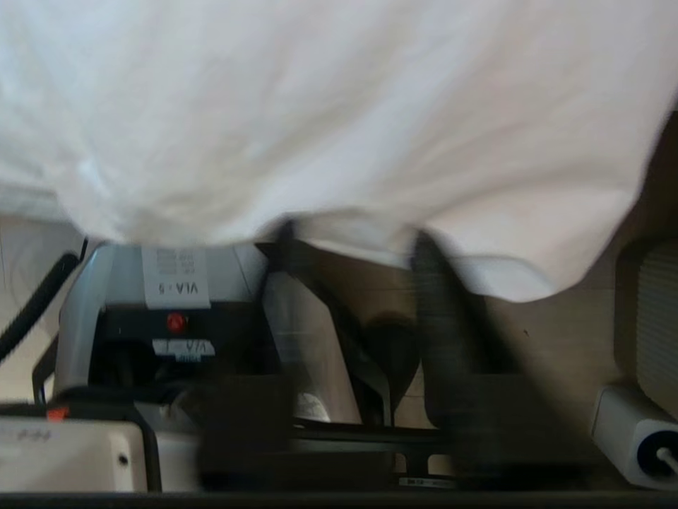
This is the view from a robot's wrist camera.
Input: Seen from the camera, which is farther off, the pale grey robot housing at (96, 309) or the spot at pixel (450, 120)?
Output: The pale grey robot housing at (96, 309) is more distant.
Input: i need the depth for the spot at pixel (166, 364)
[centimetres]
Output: Around 68 cm.
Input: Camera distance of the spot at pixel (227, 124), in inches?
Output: It's about 8 in away.
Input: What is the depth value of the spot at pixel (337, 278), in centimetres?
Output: I'd say 86 cm.
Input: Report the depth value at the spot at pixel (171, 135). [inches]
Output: 8 in, roughly.
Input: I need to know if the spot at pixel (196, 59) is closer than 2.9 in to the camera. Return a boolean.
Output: False
